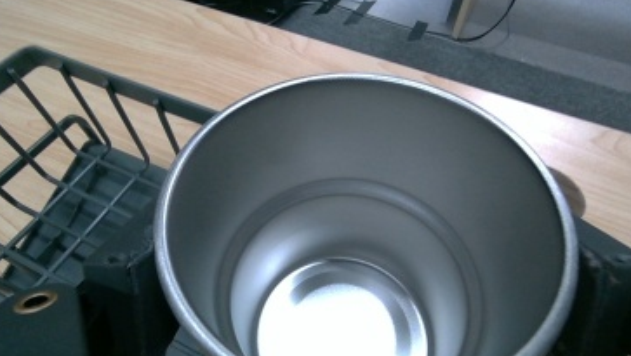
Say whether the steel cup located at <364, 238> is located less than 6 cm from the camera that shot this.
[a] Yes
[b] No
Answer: [b] No
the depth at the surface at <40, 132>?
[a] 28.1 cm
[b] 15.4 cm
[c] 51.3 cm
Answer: [a] 28.1 cm
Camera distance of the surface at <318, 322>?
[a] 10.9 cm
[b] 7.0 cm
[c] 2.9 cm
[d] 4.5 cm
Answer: [a] 10.9 cm
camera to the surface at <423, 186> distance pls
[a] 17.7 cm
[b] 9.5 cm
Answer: [b] 9.5 cm
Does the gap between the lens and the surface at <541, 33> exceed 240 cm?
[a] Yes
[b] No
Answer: [b] No
